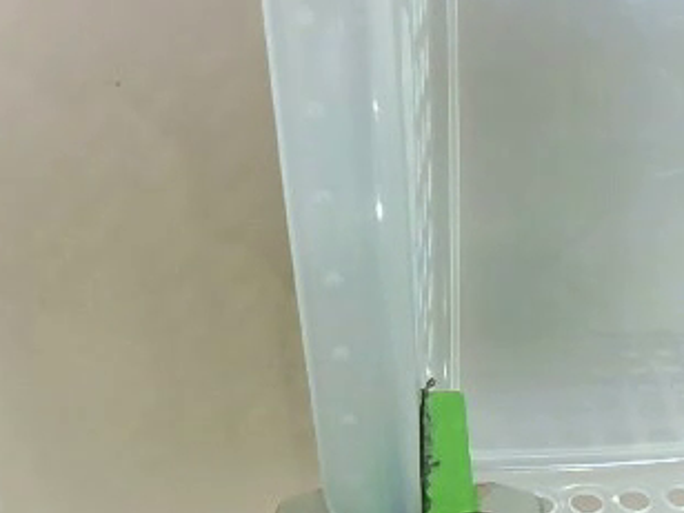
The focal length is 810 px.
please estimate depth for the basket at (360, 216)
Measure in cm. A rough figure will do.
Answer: That's 9 cm.
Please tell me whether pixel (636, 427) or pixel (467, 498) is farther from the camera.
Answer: Probably pixel (636, 427).
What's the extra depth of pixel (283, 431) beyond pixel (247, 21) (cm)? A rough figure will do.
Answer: Approximately 5 cm.
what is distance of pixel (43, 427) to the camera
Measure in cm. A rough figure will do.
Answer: Maybe 23 cm.
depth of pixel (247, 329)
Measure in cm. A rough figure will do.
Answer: Maybe 20 cm.
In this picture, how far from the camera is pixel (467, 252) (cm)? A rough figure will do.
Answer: Its depth is about 18 cm.
